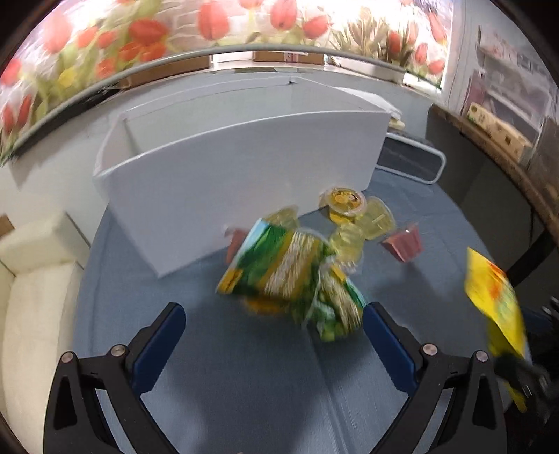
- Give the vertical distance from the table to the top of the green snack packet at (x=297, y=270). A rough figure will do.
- Its top is 2 inches up.
